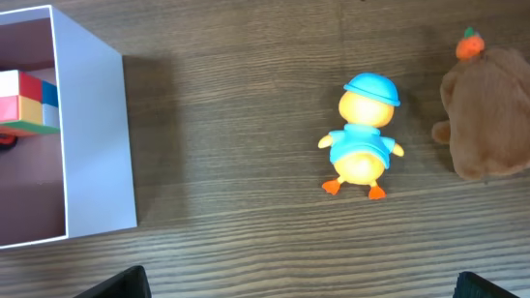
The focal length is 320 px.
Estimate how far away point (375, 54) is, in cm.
33.0
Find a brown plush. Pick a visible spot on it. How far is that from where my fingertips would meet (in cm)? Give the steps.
Where the fingertips would meet: pixel (306, 282), depth ≈ 9.5 cm
Brown plush: pixel (506, 131), depth ≈ 24.2 cm
Ahead = object depth - fingertip depth = 24.2 - 9.5 = 14.7 cm
Right of the fingertips ≈ 15.5 cm
Down from the fingertips ≈ -6.3 cm
Straight-line distance = √(ahead² + right² + down²) = √(14.7² + 15.5² + (-6.3)²) = 22.3 cm
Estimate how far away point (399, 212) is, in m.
0.31
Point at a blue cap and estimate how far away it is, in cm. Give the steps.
Position in the image: (368, 84)
Opposite edges: (352, 79), (396, 94)
Apparent size = √((396 - 352)² + (94 - 79)²) = 46 px
True size ≈ 4.2 cm
Depth = focal length · true size / apparent size = 320 · 4.2 / 46 = 29.2 cm
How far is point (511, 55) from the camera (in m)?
0.26
